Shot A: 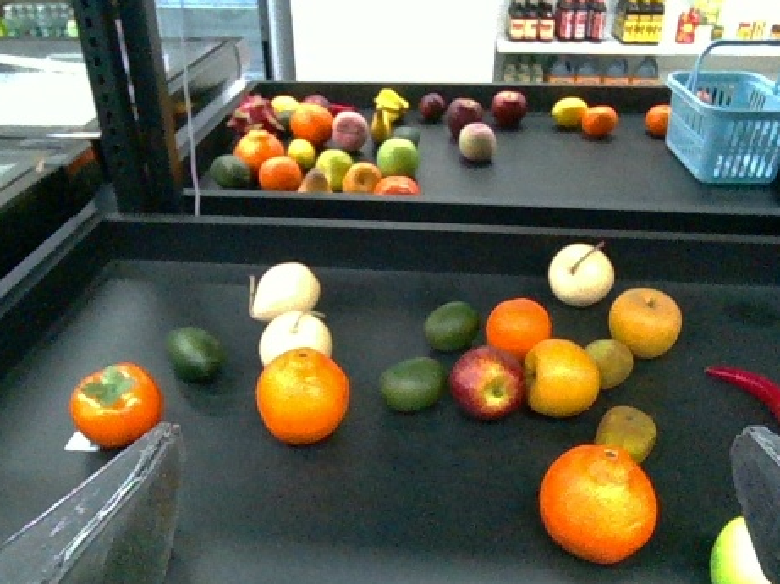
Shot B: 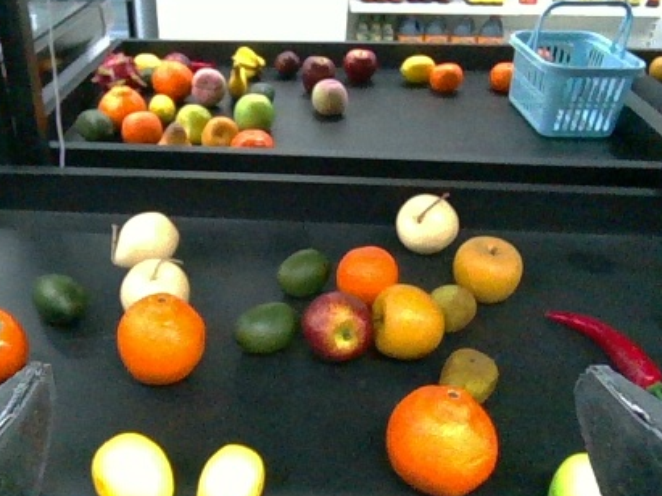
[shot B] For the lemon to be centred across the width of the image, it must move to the right.
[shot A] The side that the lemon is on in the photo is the right.
